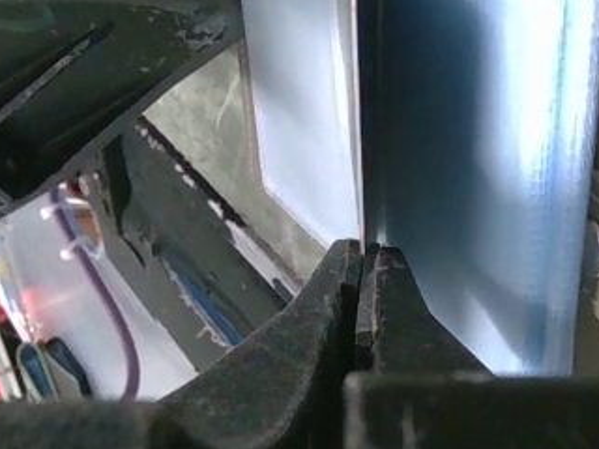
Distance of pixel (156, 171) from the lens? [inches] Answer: 14.1 in
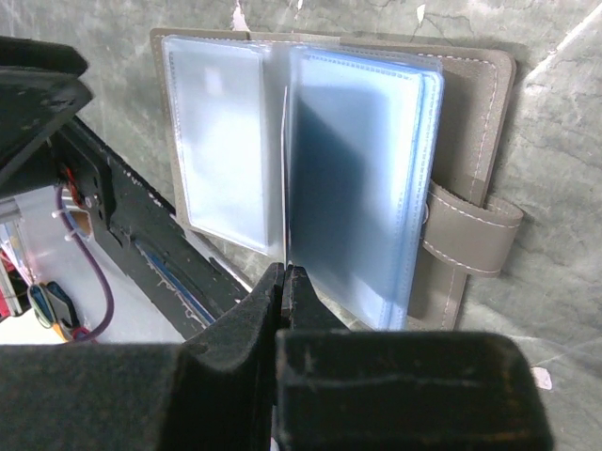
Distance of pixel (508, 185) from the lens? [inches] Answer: 4.8 in
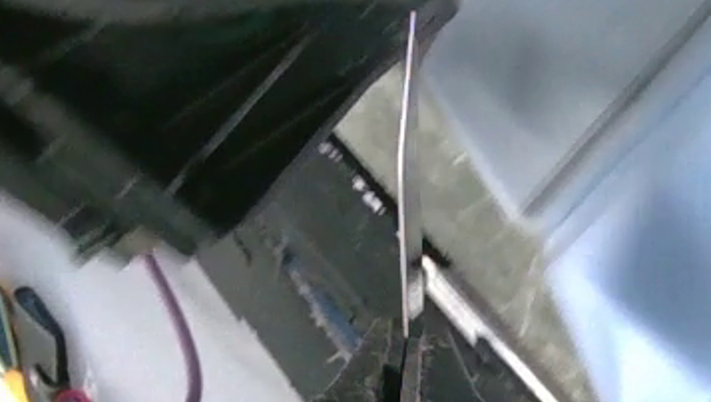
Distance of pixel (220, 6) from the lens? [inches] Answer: 6.5 in
